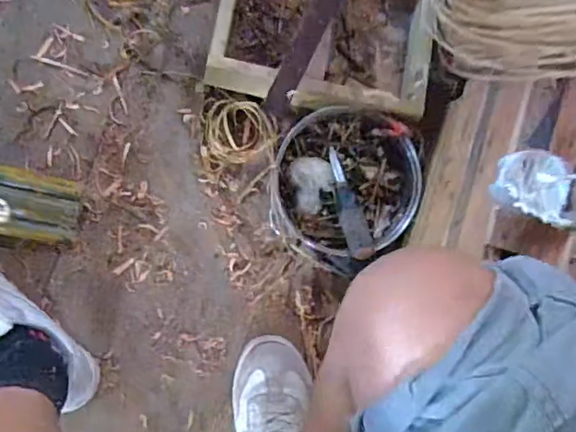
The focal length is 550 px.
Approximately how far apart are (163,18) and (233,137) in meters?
0.171

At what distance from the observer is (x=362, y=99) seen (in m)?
0.637

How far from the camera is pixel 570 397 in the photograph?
29.7 cm

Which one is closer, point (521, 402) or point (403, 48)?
point (521, 402)

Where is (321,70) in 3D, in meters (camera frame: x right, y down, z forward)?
(0.036, -0.163, 0.632)

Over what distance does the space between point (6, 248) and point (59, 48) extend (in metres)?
0.248

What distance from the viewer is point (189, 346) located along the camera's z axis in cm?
66.2

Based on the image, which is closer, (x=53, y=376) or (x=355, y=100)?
(x=53, y=376)

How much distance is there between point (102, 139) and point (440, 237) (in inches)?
15.95

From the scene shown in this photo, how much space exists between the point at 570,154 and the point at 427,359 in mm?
255

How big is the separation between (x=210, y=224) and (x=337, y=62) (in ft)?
0.821

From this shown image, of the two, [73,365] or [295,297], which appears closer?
[73,365]

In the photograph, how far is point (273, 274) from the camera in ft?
2.238

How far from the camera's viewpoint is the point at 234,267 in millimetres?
670

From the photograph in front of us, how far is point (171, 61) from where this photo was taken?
68.2 centimetres

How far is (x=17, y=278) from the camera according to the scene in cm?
65.0

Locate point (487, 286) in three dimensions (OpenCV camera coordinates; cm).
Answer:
(11.5, 4.1, 32.8)

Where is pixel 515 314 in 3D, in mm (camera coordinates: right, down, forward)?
(129, 56, 322)

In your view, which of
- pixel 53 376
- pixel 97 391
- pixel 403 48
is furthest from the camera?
pixel 403 48

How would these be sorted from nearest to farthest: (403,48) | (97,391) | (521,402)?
1. (521,402)
2. (97,391)
3. (403,48)

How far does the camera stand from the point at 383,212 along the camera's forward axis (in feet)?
2.276

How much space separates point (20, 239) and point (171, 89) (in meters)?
0.254

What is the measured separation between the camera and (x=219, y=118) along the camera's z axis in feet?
2.178
